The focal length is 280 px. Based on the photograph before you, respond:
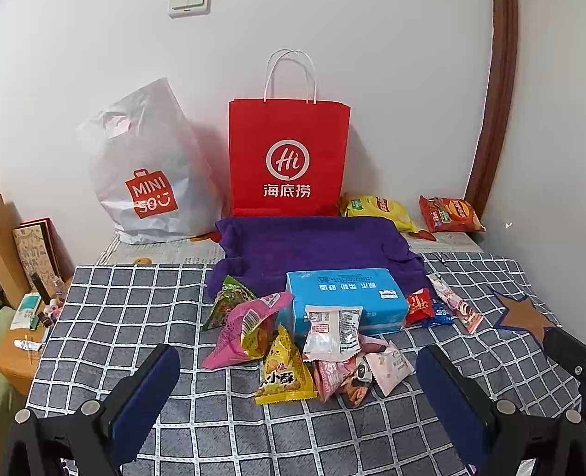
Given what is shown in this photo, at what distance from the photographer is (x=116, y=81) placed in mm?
479

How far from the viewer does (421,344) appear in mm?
356

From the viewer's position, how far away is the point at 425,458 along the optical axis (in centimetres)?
20.9

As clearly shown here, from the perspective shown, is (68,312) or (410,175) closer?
(68,312)

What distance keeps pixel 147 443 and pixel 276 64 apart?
2.236 ft

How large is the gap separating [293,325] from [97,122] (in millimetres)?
470

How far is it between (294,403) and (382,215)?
476mm

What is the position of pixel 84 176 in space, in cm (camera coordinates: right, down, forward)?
(-53.3, -17.2, 57.5)

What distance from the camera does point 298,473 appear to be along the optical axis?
0.20 meters

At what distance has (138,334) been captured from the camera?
1.106 ft

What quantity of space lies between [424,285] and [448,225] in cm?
31.3

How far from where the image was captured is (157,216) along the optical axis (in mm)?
516

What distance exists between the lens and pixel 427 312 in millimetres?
367

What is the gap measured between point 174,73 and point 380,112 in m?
0.48

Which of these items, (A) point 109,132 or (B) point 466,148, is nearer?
(A) point 109,132

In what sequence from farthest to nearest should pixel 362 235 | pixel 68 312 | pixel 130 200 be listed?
pixel 362 235 > pixel 130 200 > pixel 68 312

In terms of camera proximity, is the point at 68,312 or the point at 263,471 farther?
the point at 68,312

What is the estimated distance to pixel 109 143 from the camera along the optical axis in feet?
1.34

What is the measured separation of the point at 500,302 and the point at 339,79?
57.8 centimetres

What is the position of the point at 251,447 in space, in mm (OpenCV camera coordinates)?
(-42, 203, 221)

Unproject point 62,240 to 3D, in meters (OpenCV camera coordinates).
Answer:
(-0.691, -0.014, 0.645)

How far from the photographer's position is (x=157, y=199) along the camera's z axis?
50.0cm

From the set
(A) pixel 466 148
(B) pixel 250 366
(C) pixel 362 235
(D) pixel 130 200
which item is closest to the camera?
(B) pixel 250 366
